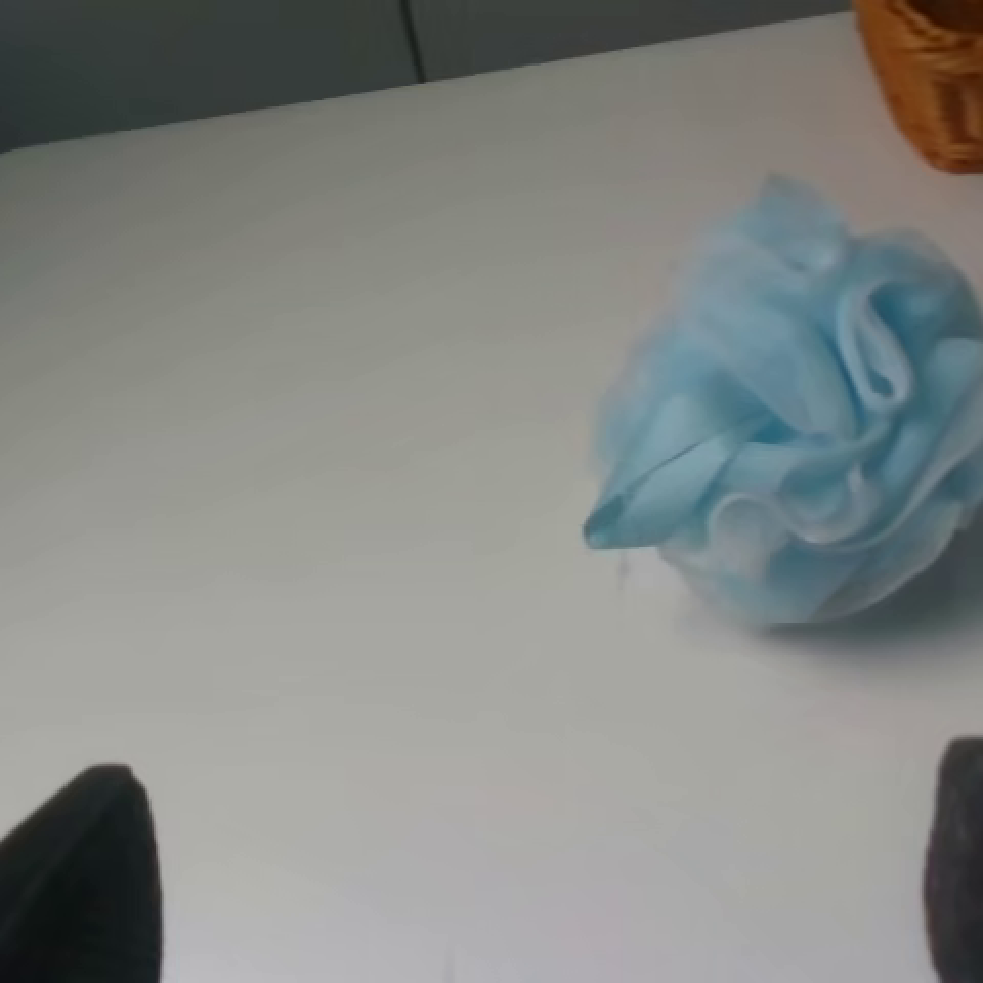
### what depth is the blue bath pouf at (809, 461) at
0.364 m

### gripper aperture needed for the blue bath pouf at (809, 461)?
0.113 m

